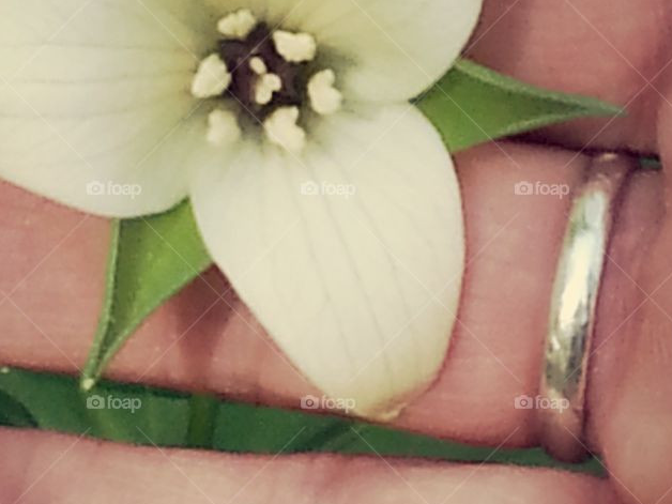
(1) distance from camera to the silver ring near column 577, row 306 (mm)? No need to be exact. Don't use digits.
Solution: one hundred twenty-seven millimetres
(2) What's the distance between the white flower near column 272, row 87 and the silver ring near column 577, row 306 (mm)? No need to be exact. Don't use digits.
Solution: twenty-eight millimetres
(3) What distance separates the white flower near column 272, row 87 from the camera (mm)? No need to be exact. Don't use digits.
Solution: one hundred nineteen millimetres
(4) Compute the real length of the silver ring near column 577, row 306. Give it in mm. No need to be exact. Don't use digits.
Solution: twenty-two millimetres
